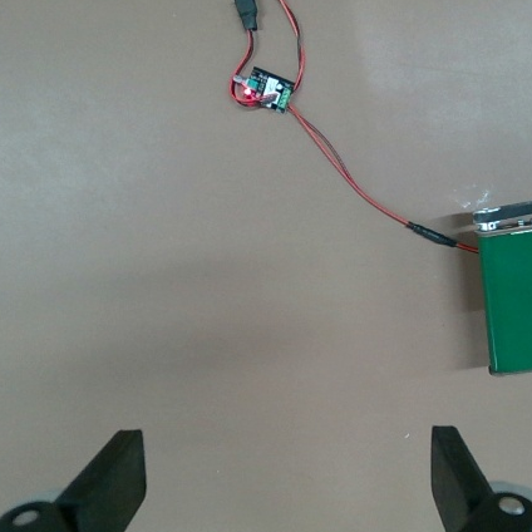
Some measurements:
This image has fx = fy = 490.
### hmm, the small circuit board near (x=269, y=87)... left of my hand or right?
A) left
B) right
A)

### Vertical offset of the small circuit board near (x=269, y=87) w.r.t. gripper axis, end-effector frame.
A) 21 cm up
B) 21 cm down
A)

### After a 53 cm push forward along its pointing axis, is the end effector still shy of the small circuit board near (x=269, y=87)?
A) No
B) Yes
A)

